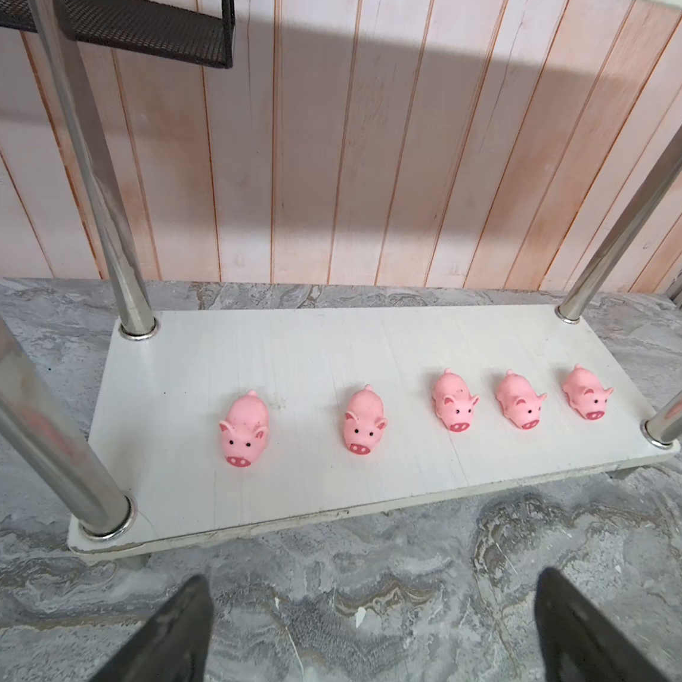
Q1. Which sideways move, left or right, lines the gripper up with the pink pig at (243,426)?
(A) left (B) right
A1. (A)

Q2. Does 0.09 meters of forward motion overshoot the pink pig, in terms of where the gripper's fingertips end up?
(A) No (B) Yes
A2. (A)

